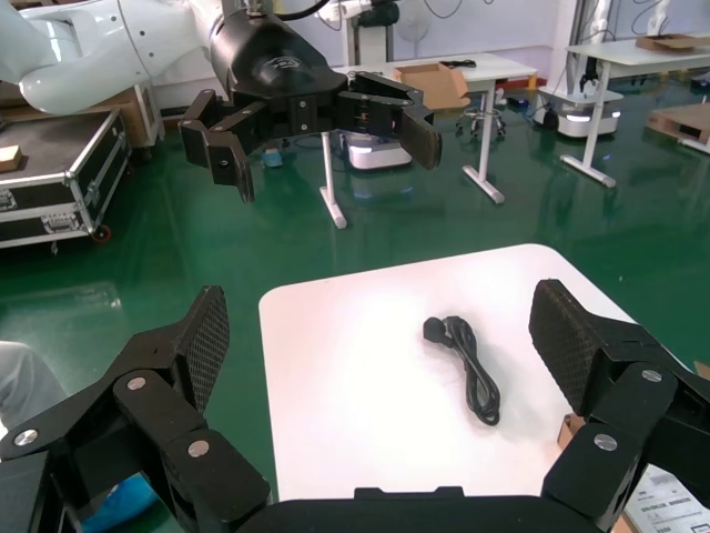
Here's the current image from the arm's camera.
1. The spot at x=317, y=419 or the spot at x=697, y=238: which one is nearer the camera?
spot at x=317, y=419
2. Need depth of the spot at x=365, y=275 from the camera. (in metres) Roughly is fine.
0.9
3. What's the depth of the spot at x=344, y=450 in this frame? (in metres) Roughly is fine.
0.6
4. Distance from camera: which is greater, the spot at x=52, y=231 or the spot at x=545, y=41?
spot at x=545, y=41
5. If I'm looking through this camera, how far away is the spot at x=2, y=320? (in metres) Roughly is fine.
2.1
